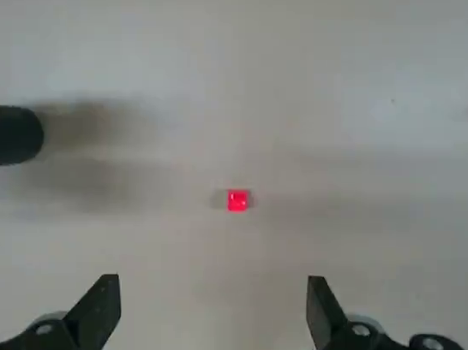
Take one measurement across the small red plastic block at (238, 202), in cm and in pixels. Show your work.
Physical size ~ 3.6 cm
Endpoints: (238, 190), (238, 211)
Apparent size = 211 - 190 = 21 px
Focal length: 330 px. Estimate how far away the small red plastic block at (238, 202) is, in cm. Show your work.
Depth = focal length * physical size / apparent size = 330 * 3.6 / 21 = 56.6 cm
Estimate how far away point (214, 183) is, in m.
0.57
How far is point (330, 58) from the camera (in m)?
0.55
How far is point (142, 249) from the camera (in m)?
0.59
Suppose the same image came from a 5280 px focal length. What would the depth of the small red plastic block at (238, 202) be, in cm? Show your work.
Depth = focal length * physical size / apparent size = 5280 * 3.6 / 21 = 905.1 cm
